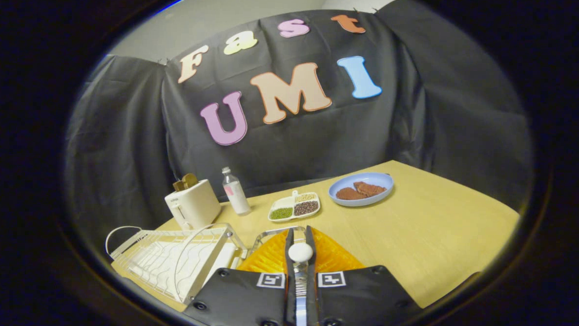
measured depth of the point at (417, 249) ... 16.2 centimetres.
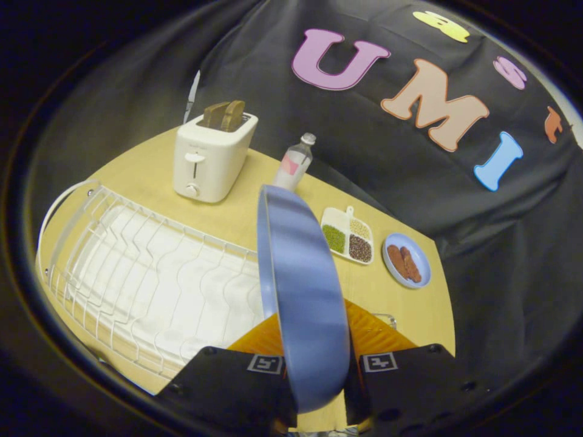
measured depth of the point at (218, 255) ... 34.7 centimetres.
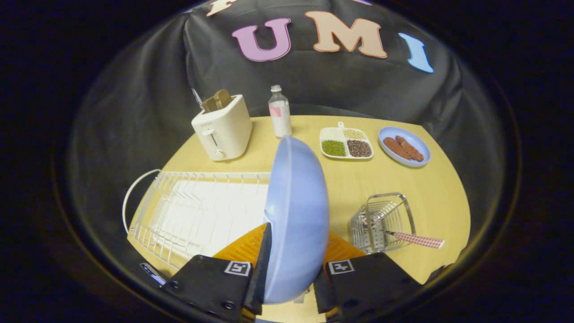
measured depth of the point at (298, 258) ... 6.4 centimetres.
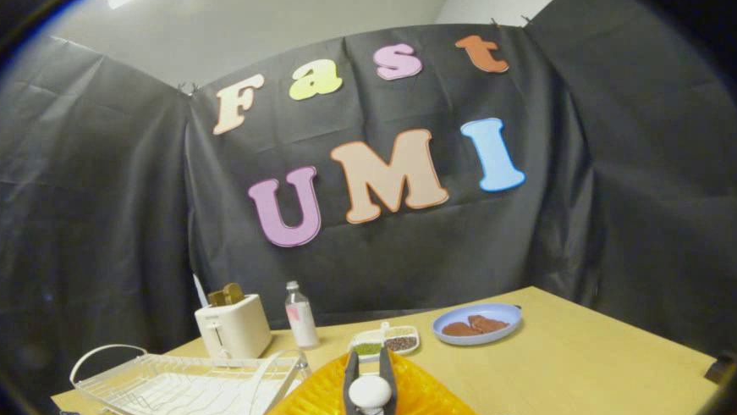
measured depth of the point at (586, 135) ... 73.9 centimetres.
